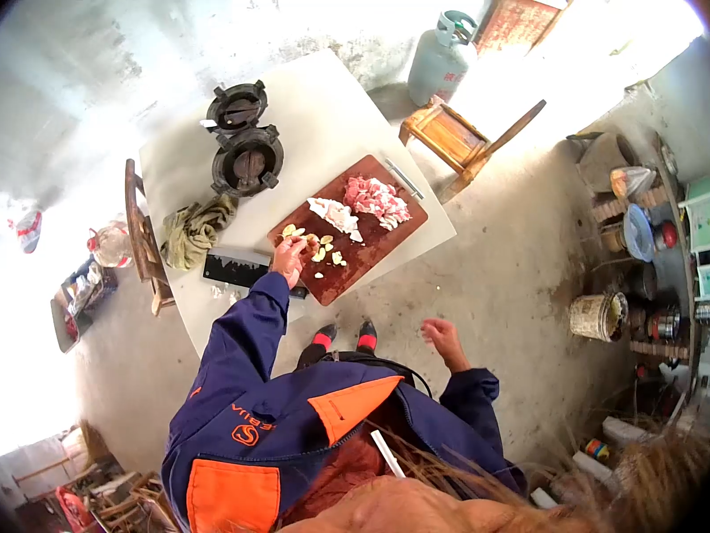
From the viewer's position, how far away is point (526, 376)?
53.88 inches

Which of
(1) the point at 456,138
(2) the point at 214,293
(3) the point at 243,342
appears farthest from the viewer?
(1) the point at 456,138

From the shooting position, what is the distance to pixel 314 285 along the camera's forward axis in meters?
0.66

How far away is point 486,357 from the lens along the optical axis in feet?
4.54

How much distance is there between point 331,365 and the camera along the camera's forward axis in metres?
0.30

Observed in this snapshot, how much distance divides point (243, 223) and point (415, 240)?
0.46 meters

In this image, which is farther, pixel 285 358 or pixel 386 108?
pixel 386 108

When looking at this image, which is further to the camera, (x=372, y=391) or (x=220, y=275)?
(x=220, y=275)

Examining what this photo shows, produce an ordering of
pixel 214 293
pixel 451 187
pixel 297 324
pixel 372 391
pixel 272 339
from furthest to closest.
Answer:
pixel 297 324 > pixel 451 187 > pixel 214 293 > pixel 272 339 > pixel 372 391

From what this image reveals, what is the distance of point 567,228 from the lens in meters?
1.47

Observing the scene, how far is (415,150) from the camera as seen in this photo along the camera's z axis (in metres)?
1.49

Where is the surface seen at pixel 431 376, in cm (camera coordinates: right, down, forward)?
(40.0, 57.2, 130.0)

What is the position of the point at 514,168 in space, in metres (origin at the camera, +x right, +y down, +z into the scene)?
(0.996, -0.600, 1.413)

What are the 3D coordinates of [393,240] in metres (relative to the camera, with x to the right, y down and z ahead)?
(0.097, -0.066, 0.682)

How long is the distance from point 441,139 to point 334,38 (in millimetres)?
700

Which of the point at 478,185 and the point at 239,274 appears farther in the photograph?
the point at 478,185

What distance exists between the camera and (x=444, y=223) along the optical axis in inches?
27.83

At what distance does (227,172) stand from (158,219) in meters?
0.28

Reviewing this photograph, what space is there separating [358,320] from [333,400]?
1.13 metres

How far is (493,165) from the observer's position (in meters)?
1.42

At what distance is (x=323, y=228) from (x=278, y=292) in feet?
0.76

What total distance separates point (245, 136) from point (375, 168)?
0.38m

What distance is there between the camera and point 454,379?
484 mm
